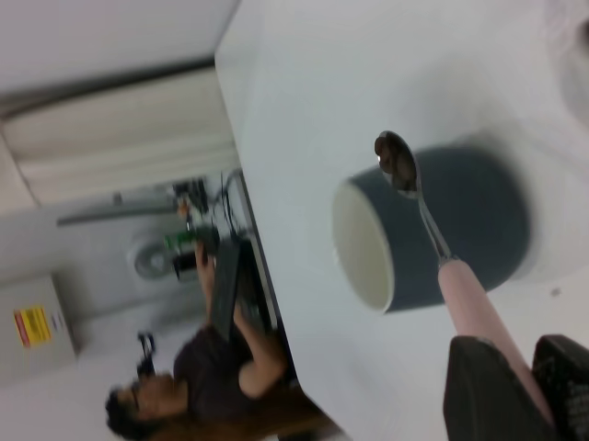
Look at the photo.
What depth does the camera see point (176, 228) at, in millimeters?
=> 2840 mm or so.
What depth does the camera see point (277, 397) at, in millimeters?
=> 1847 mm or so.
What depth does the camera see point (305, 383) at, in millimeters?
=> 935 mm or so.
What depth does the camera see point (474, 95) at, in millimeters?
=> 324 mm or so.
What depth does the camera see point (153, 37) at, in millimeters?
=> 768 mm or so.
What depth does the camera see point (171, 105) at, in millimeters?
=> 914 mm or so.
